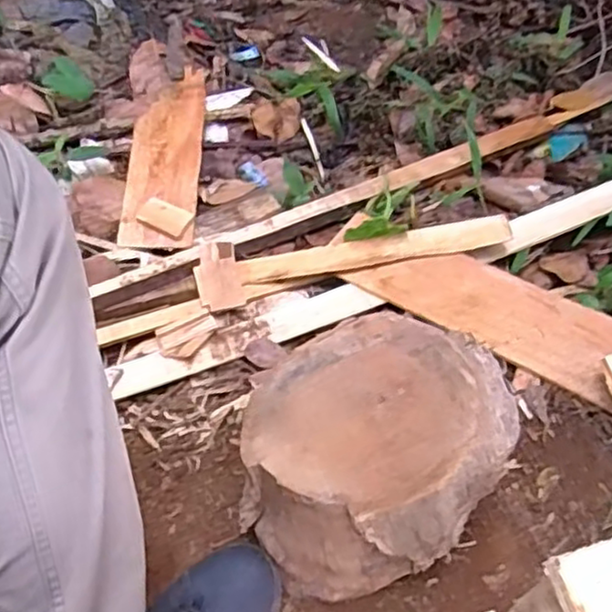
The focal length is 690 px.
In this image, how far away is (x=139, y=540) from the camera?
0.488m

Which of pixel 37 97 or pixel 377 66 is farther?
pixel 377 66

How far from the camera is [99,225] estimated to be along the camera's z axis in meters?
1.003

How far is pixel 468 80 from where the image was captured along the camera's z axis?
1.213 meters

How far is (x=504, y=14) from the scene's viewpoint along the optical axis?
1347 millimetres

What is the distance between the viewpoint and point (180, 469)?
2.431ft

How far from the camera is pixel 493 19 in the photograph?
135.0 cm

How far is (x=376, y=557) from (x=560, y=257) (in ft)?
1.782

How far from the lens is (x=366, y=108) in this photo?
3.780ft

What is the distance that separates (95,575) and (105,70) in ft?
2.917

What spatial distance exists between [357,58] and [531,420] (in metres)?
0.773

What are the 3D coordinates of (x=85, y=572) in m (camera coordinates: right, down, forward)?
(-0.140, 0.169, 0.446)

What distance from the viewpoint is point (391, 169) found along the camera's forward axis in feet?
3.566

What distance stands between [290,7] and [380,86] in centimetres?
30.7

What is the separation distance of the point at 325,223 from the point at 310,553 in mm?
550

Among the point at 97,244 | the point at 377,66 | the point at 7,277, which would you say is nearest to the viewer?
the point at 7,277

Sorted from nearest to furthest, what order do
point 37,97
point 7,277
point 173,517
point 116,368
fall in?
point 7,277 < point 173,517 < point 116,368 < point 37,97

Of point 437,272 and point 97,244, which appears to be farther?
point 97,244

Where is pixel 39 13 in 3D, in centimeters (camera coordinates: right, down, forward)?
(-44.4, -48.9, 114.7)

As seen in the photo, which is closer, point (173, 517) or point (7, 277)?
point (7, 277)

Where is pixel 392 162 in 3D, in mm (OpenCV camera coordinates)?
(139, -229, 1097)

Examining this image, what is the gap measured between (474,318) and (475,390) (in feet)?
0.927

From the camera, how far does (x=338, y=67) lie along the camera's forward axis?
1.222 metres
